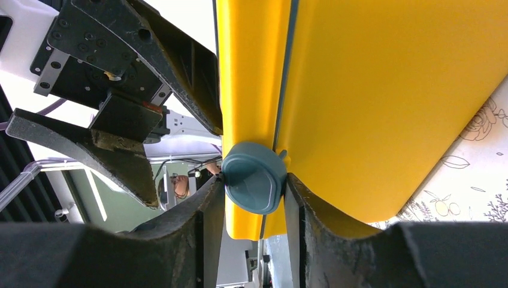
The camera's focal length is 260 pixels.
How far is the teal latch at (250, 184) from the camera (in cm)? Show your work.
Physical size ≈ 3.8 cm
Endpoints: (244, 209), (260, 144)
Size in the image = sqrt((260 - 244)^2 + (209 - 144)^2) = 67 px
Distance from the camera = focal length * physical size / size in the image = 260 * 3.8 / 67 = 14.7 cm
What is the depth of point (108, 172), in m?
0.203
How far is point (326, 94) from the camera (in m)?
0.133
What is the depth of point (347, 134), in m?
0.150
